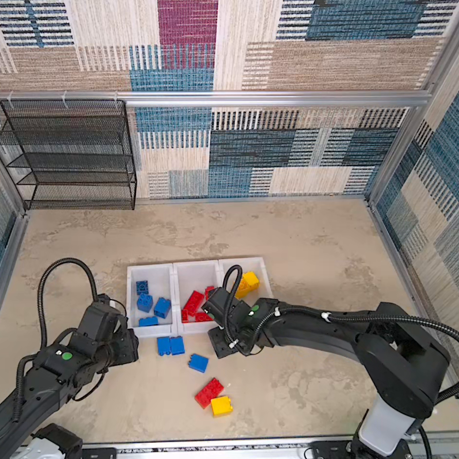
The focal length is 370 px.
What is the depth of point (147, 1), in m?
0.791
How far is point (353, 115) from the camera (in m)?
1.037
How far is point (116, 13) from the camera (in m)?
0.808
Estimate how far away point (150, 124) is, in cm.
104.8
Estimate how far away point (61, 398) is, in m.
0.549
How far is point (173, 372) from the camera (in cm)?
87.9
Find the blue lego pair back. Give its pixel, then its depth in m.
(173, 346), 0.903 m
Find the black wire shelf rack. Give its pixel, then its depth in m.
(60, 154), 1.114 m
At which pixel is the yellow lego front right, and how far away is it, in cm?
(222, 405), 80.6 cm
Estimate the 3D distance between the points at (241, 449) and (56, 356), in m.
0.461
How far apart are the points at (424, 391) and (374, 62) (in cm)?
78.8
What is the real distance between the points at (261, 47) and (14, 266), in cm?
89.8
